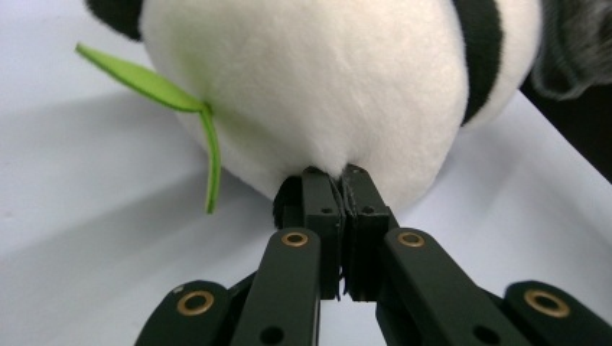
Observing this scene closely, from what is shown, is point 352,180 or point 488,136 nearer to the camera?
point 352,180

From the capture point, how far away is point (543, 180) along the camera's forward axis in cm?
34.4

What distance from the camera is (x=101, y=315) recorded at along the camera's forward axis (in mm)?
112

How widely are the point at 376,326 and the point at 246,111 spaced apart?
0.411ft

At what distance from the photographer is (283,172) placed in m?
0.112

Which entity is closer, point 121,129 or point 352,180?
point 352,180

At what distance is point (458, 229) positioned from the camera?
0.232m

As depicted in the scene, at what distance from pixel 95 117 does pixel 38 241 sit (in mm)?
61

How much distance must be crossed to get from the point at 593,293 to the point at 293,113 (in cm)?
33.3

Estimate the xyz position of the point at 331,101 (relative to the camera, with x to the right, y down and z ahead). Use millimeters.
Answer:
(9, -25, 110)

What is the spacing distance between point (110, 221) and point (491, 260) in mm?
246

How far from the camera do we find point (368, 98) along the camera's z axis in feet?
0.367

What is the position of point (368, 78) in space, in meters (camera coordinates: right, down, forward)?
(0.022, -0.033, 0.109)

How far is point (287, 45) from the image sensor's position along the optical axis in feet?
0.330

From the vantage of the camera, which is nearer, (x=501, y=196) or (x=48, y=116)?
(x=48, y=116)

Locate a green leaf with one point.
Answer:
[169, 100]

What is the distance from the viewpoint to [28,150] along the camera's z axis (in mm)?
126

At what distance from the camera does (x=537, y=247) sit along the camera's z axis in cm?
27.1
